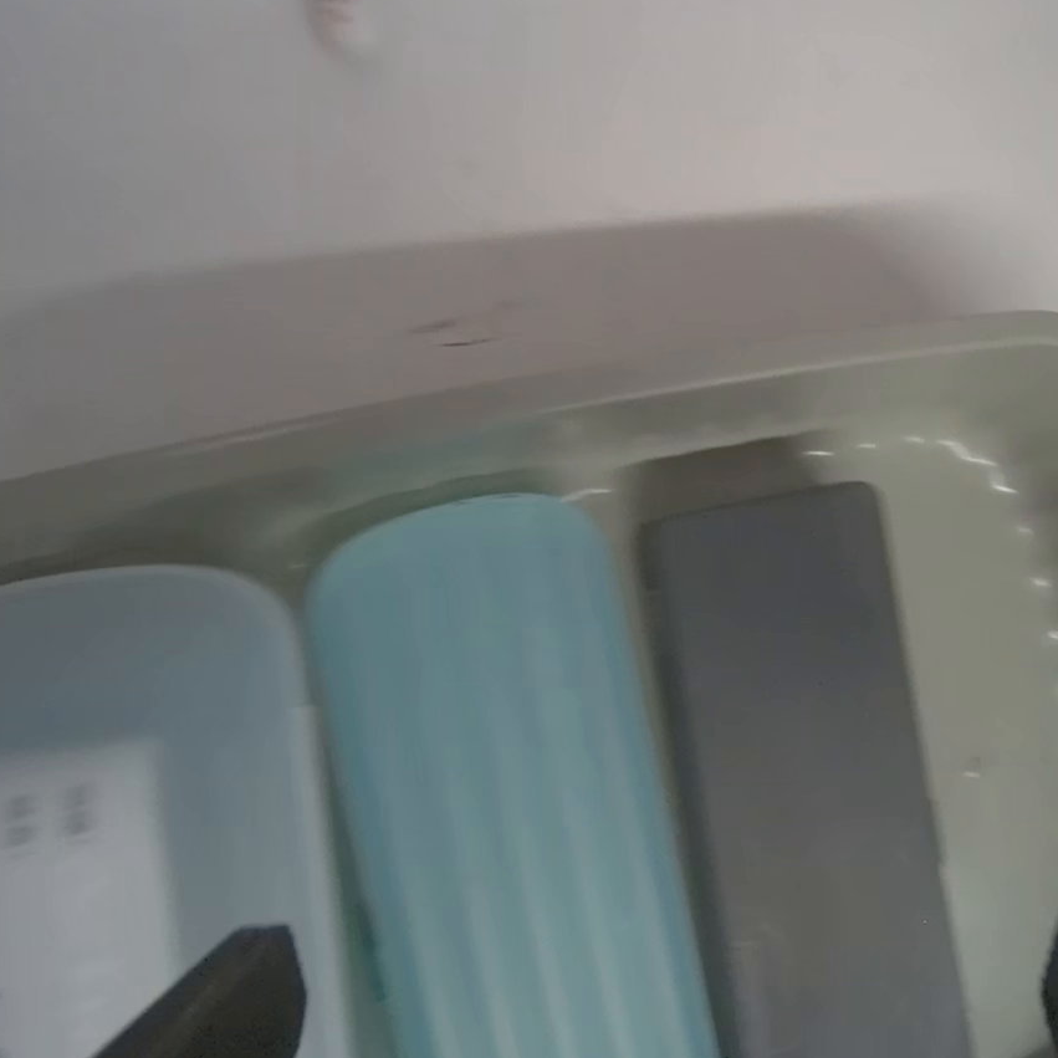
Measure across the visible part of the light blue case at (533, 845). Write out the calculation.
True size ≈ 7.7 cm
Opposite edges: (364, 881), (666, 818)
Size in pixels = sqrt((666 - 364)^2 + (881 - 818)^2) = 309 px
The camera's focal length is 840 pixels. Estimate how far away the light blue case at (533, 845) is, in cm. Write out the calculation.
Distance from the camera = focal length * true size / size in pixels = 840 * 7.7 / 309 = 20.9 cm
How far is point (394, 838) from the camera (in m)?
0.19
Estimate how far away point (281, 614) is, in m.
0.18
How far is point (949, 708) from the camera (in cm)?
26.9
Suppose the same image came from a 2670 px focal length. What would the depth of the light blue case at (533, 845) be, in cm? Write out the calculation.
Distance from the camera = focal length * true size / size in pixels = 2670 * 7.7 / 309 = 66.5 cm
